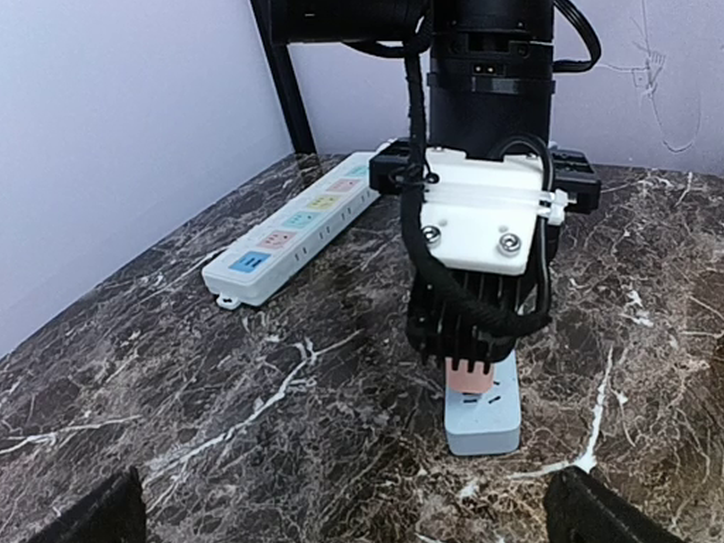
Input: In this picture, how far from the camera is pixel 443,523? In m, please.
Output: about 0.238 m
Input: What's the distance between pixel 337,453 and pixel 443,523? In m, please.
Output: about 0.086 m
Input: I'd like the distance from the camera to pixel 95,478. In m, please.
Output: about 0.305 m
Input: Measure pixel 95,478 to pixel 484,528, straight line. In m, please.
Output: about 0.276 m
Input: Verify: pixel 337,453 has smaller depth from the camera than pixel 484,528.
Output: nope
